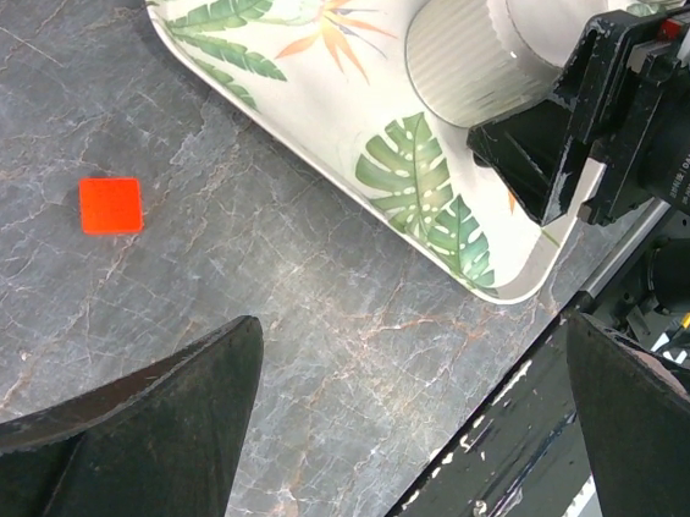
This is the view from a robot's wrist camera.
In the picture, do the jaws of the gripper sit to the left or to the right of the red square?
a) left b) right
b

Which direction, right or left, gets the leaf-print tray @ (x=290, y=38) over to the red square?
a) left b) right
a

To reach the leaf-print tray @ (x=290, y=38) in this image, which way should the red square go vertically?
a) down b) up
b

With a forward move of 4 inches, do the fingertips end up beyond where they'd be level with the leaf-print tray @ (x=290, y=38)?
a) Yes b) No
b

